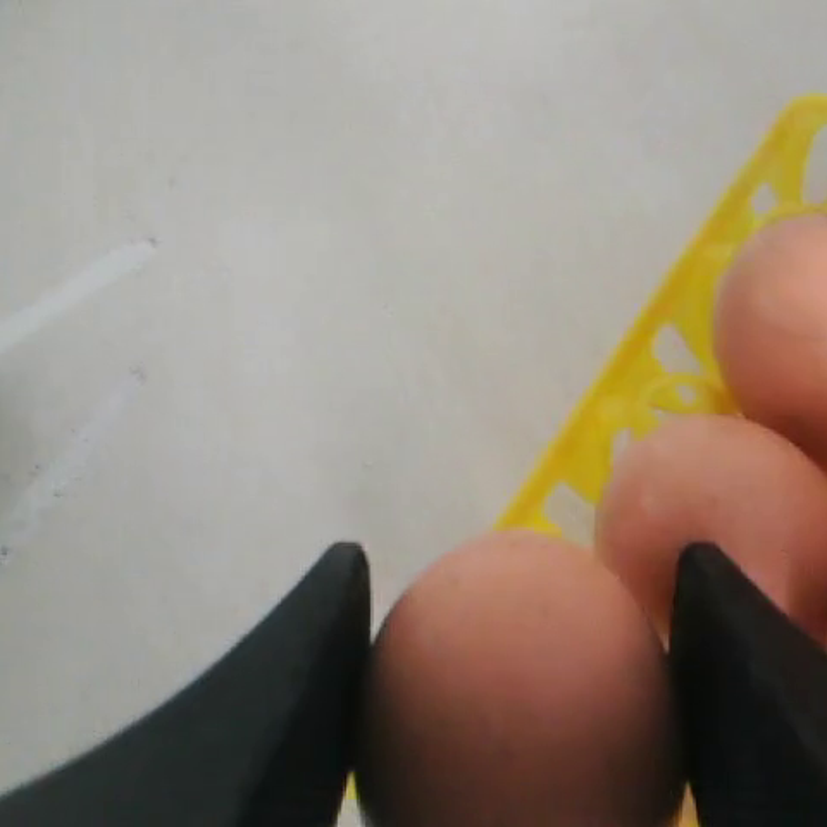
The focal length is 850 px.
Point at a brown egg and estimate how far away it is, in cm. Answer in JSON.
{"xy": [517, 710], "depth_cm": 9.1}
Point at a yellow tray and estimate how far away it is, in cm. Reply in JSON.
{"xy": [655, 360], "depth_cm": 19.1}
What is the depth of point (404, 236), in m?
0.304
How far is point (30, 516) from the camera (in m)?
0.292
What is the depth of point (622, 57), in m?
0.315
